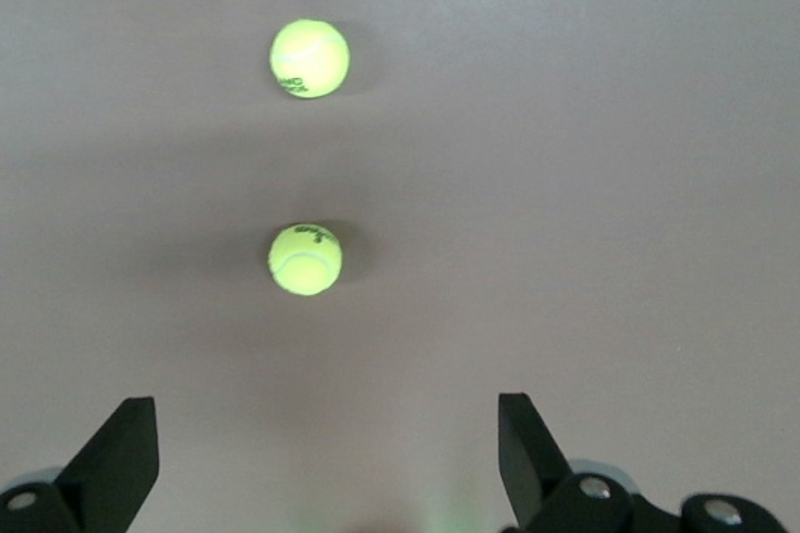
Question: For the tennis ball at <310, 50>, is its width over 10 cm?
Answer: No.

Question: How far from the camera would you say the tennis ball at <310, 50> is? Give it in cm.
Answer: 48.2 cm.

